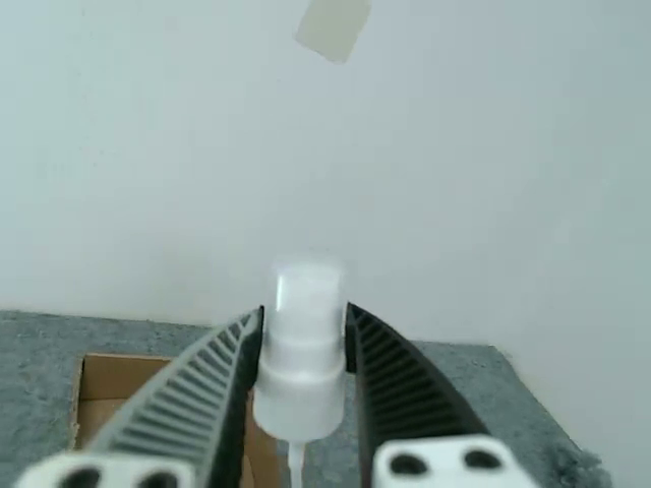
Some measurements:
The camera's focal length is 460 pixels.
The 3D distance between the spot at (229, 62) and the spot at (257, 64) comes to 1.0 in.
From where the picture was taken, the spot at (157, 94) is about 16.3 in away.
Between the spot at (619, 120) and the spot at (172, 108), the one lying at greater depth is the spot at (619, 120).
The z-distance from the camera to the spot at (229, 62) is 16.3 in.
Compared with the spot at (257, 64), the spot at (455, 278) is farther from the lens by 10.5 in.
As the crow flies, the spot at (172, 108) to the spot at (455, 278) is 18.1 in.
